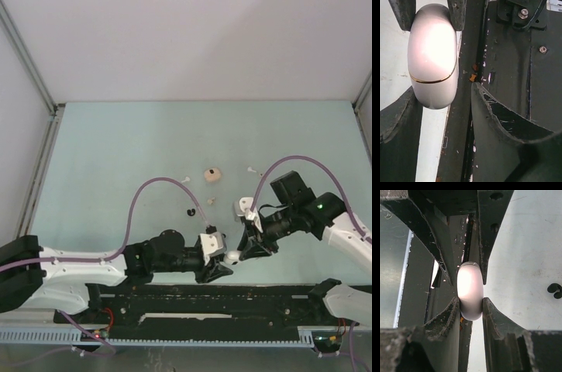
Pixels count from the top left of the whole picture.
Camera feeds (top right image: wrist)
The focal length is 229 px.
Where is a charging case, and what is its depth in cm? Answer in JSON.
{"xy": [431, 54], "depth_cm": 9.7}
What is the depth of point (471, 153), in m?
0.244
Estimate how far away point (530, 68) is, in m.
0.290
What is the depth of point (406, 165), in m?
0.092
